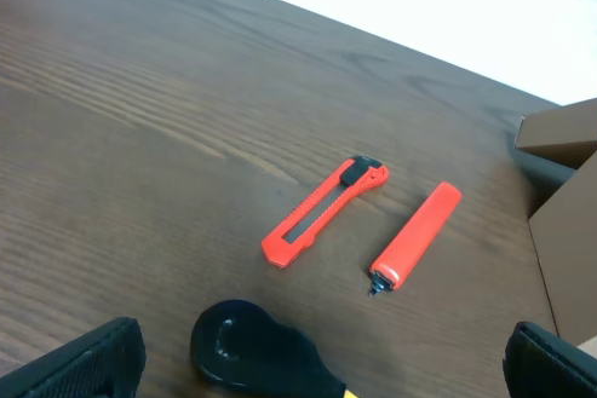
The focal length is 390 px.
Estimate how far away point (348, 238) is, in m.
0.296
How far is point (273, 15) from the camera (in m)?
0.517
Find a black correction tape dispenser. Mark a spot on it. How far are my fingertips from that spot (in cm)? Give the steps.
Where the fingertips would meet: at (319, 342), depth ≈ 9.5 cm
Black correction tape dispenser: at (260, 358), depth ≈ 20.4 cm
Forward = object depth − fingertip depth = 20.4 − 9.5 = 10.9 cm
Right of the fingertips ≈ -3.1 cm
Down from the fingertips ≈ 4.7 cm
Distance = √(forward² + right² + down²) = √(10.9² + (-3.1)² + 4.7²) = 12.3 cm
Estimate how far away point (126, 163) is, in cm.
28.5
